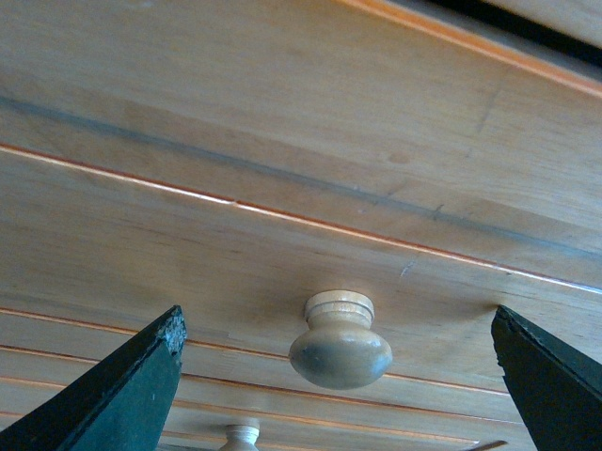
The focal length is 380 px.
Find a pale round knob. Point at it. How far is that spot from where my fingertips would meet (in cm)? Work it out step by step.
Where the fingertips would meet: at (331, 314), depth ≈ 10.0 cm
Pale round knob: at (340, 344), depth ≈ 8.5 cm
Ahead = object depth - fingertip depth = 8.5 - 10.0 = -1.5 cm
Right of the fingertips ≈ 0.1 cm
Down from the fingertips ≈ 0.3 cm
Total distance = √(ahead² + right² + down²) = √((-1.5)² + 0.1² + 0.3²) = 1.5 cm
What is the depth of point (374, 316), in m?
0.105
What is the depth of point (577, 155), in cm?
6.3
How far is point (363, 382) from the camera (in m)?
0.092
